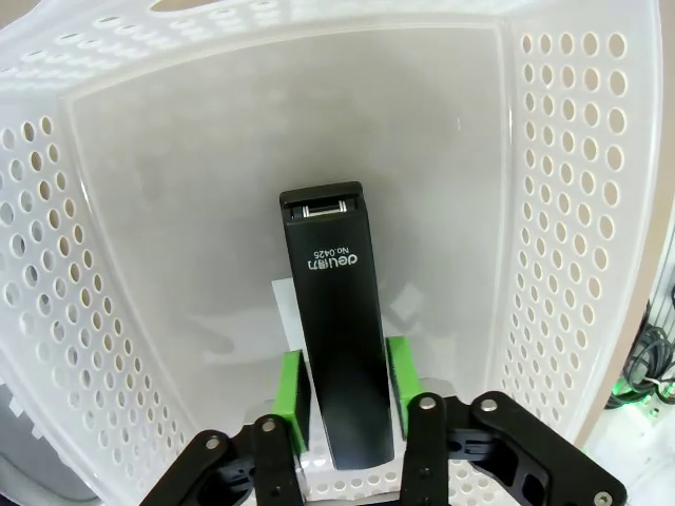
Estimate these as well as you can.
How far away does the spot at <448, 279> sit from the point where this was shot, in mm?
188
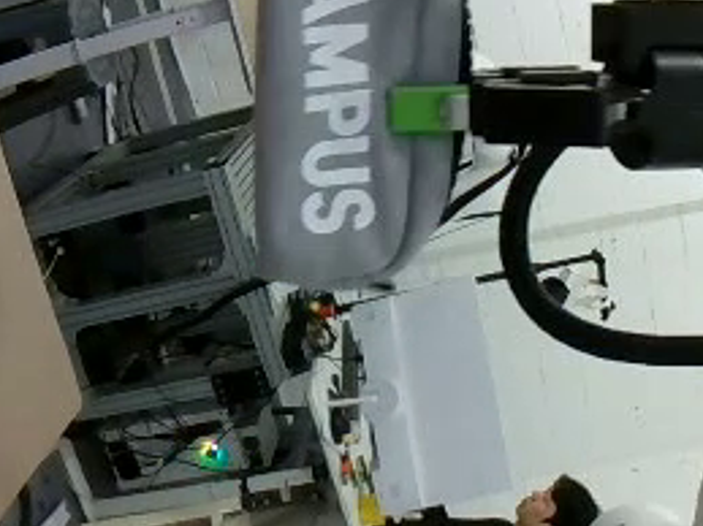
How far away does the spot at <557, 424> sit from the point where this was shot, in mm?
3670
